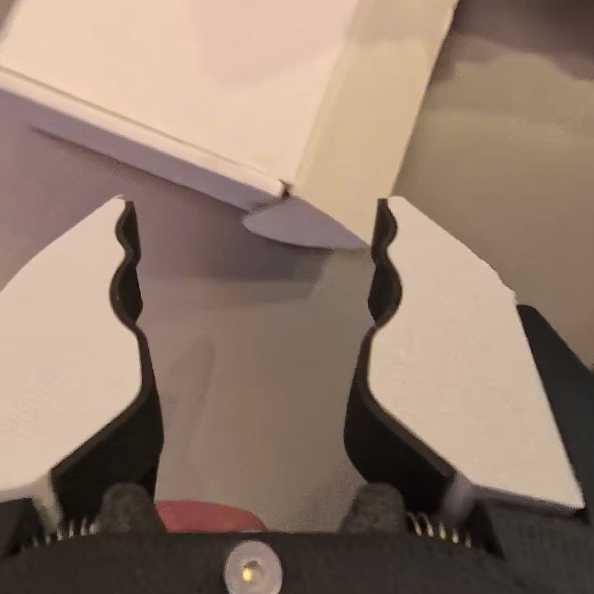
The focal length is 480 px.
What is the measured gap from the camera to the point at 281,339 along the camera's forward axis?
0.704 feet

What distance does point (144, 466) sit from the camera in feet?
0.257

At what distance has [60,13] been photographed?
0.139 m

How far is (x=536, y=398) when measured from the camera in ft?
0.253

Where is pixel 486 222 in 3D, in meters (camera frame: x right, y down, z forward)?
(0.090, -0.039, 0.240)

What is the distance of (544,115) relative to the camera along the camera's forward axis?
0.248m

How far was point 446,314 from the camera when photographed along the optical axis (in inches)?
3.55

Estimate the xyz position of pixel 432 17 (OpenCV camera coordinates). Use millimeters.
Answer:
(56, -119, 195)

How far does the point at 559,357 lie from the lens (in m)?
0.084

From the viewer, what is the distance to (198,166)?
5.95 inches

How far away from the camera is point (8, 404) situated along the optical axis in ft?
0.228

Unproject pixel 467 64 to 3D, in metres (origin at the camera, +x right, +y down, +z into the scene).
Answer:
(0.084, -0.118, 0.236)
